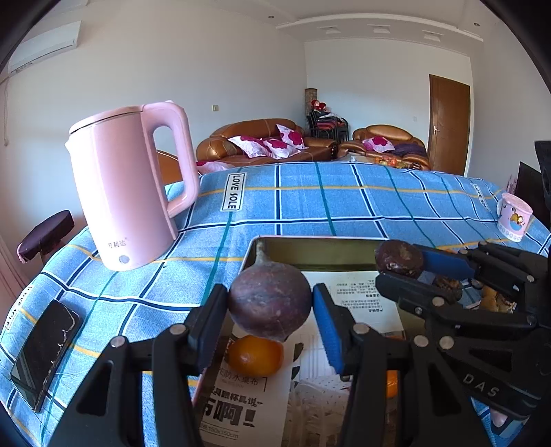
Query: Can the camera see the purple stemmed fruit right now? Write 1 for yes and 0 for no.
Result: 1
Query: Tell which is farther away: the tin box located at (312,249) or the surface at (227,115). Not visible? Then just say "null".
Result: surface at (227,115)
